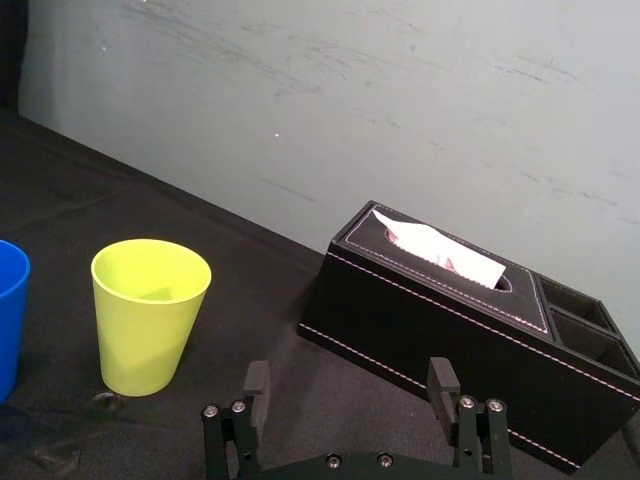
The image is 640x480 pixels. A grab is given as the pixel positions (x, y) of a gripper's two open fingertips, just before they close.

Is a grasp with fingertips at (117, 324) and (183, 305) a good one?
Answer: No

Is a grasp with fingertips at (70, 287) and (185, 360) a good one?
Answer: Yes

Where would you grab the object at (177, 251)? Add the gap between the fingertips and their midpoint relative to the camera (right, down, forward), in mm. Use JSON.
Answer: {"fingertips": [[68, 303], [220, 312]], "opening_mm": 85, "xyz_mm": [-105, 37, 235]}

